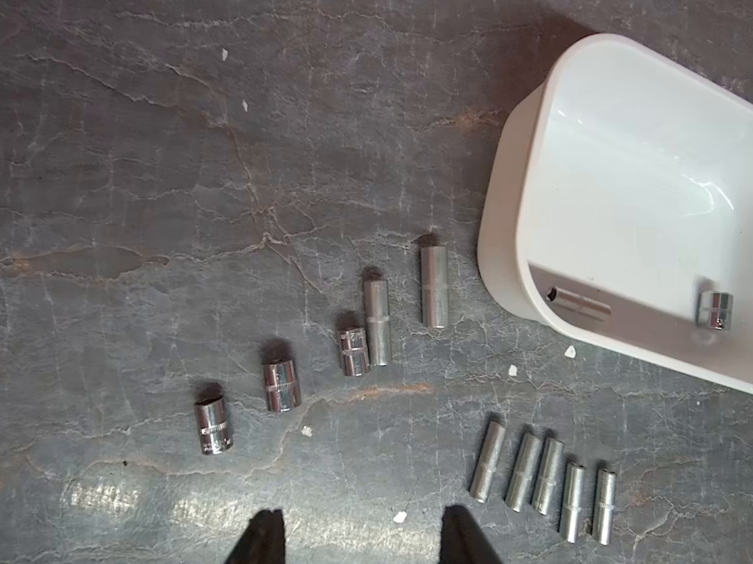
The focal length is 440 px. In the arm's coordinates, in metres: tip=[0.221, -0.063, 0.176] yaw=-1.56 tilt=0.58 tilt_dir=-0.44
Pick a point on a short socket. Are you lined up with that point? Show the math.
Short socket: pixel (280, 371)
Where the gripper would land: (284, 392)
Gap right in the picture ≈ -0.002 m
Gap up in the picture ≈ 0.010 m
Picture right, in the arm's axes = (cos(yaw), sin(yaw)) = (cos(-1.56), sin(-1.56)) = (0.011, -1.000)
Picture up, in the arm's axes = (-sin(yaw), cos(yaw)) = (1.000, 0.011)
Move = gap right * picture right + gap up * picture up = -0.002 * (0.011, -1.000) + 0.010 * (1.000, 0.011) = (0.010, 0.002) m
New position = tip + move = (0.221, -0.063) + (0.010, 0.002) = (0.231, -0.061) m
Length of the move = sqrt(0.010^2 + 0.002^2) = 0.010 m
Lined up (within 0.02 m)? 0.010 < 0.02, so yes
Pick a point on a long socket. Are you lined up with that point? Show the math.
Long socket: pixel (489, 455)
Where the gripper would land: (284, 392)
Gap right in the picture ≈ 0.132 m
Gap up in the picture ≈ -0.047 m
Picture right, in the arm's axes = (cos(yaw), sin(yaw)) = (cos(-1.56), sin(-1.56)) = (0.011, -1.000)
Picture up, in the arm's axes = (-sin(yaw), cos(yaw)) = (1.000, 0.011)
Move = gap right * picture right + gap up * picture up = 0.132 * (0.011, -1.000) + (-0.047) * (1.000, 0.011) = (-0.046, -0.133) m
New position = tip + move = (0.221, -0.063) + (-0.046, -0.133) = (0.175, -0.196) m
Length of the move = sqrt((-0.046)^2 + (-0.133)^2) = 0.141 m
Lined up (within 0.02 m)? 0.141 >= 0.02, so no
